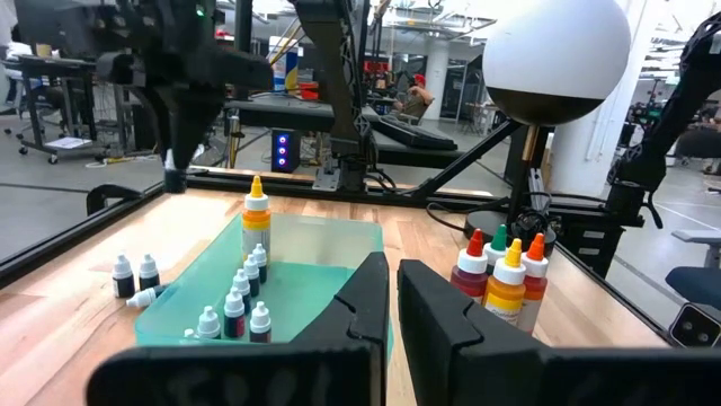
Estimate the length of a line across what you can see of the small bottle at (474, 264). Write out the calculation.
Physical size ≈ 2.8 cm
Edges: (457, 261), (486, 267)
Size in the image = √((486 − 457)² + (267 − 261)²) = 30 px
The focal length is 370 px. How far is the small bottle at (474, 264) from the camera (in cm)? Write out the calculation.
Depth = focal length × physical size / size in the image = 370 × 2.8 / 30 = 34.5 cm
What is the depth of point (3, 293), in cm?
43.5
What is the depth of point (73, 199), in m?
2.380
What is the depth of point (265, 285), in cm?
52.5
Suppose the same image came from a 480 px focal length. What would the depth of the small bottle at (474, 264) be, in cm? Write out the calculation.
Depth = focal length × physical size / size in the image = 480 × 2.8 / 30 = 44.8 cm
